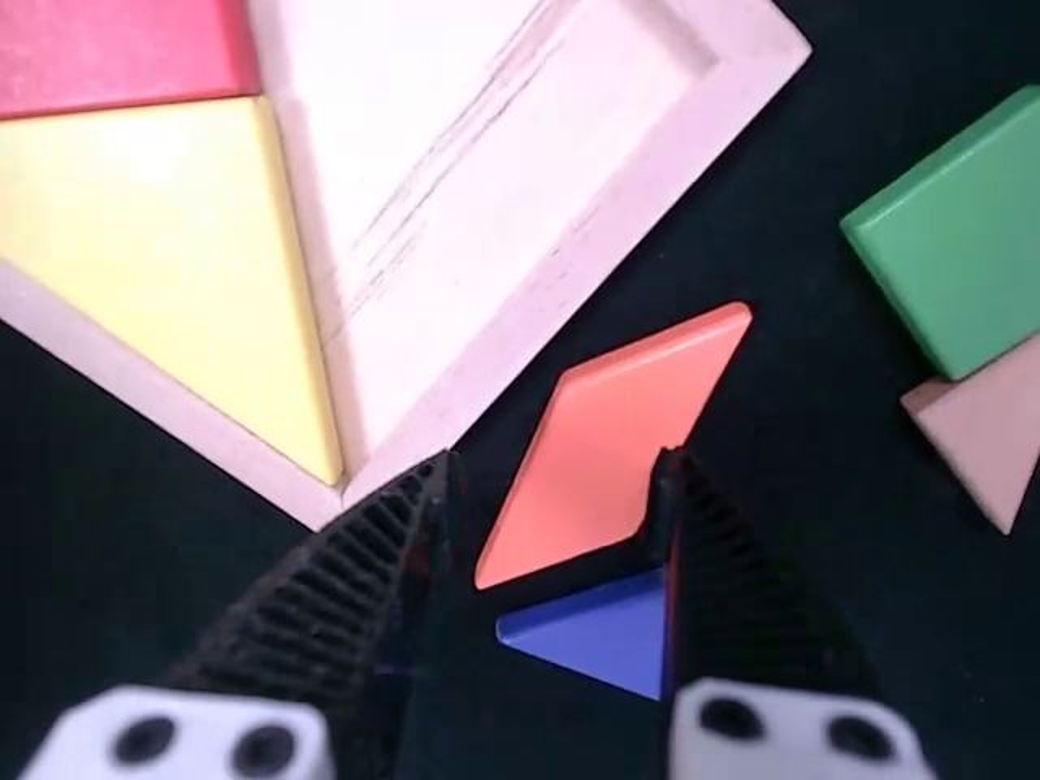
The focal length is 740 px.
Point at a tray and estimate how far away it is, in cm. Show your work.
Position in the image: (751, 62)
Edge pixels: (253, 32), (560, 325)
Span in the image = √((560 - 253)² + (325 - 32)²) = 424 px
Real span ≈ 6.9 cm
Depth = focal length × real span / span in the image = 740 × 6.9 / 424 = 12.0 cm
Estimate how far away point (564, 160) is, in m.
0.126
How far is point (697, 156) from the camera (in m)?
0.123
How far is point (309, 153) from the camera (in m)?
0.126
